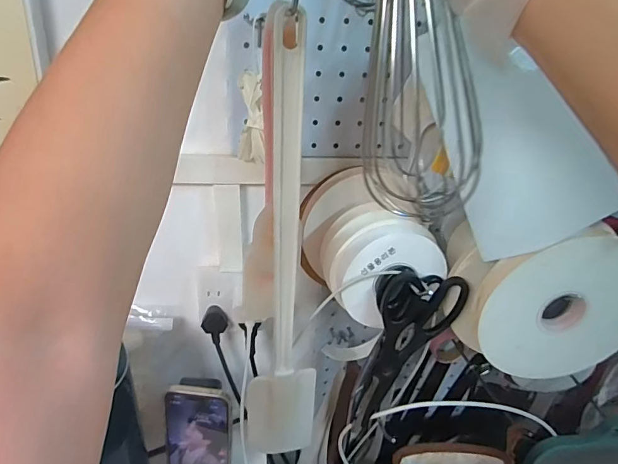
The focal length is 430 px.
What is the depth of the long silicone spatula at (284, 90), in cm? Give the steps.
Opposite edges: (272, 6), (281, 454)
True span parallel to the image plane ≈ 36.4 cm
Span in the image = √((281 − 272)² + (454 − 6)²) = 448 px
Distance from the camera = focal length × true span / span in the image = 430 × 36.4 / 448 = 34.9 cm
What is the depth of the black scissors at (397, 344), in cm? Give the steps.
Opposite edges: (467, 285), (352, 429)
True span parallel to the image plane ≈ 18.2 cm
Span in the image = √((467 − 352)² + (429 − 285)²) = 184 px
Distance from the camera = focal length × true span / span in the image = 430 × 18.2 / 184 = 42.5 cm
